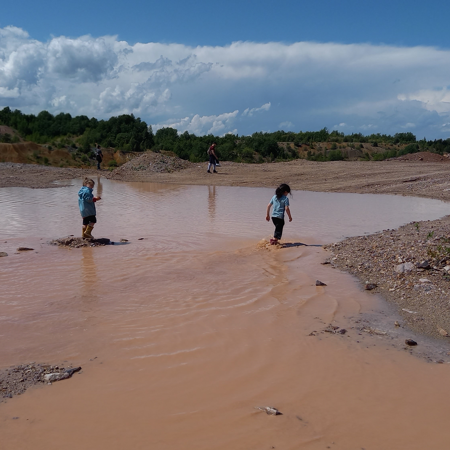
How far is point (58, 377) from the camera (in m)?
4.441
